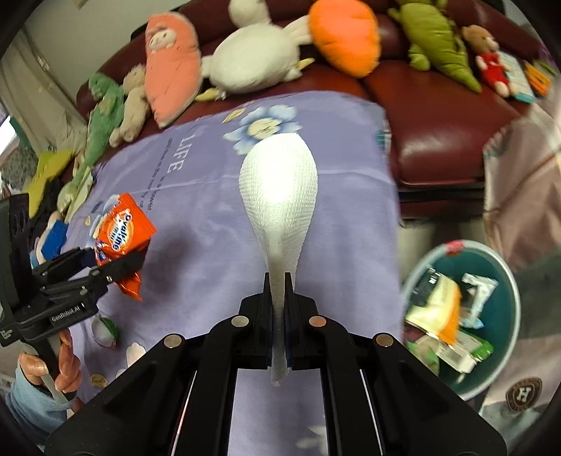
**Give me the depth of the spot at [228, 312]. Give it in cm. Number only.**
21.7

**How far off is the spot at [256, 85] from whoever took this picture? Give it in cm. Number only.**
46.0

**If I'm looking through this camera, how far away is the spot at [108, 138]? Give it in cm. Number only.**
71.5

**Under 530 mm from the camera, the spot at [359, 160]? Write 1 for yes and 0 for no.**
1

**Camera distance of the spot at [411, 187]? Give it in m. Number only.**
0.408

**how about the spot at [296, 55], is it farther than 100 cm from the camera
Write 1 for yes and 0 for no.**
0

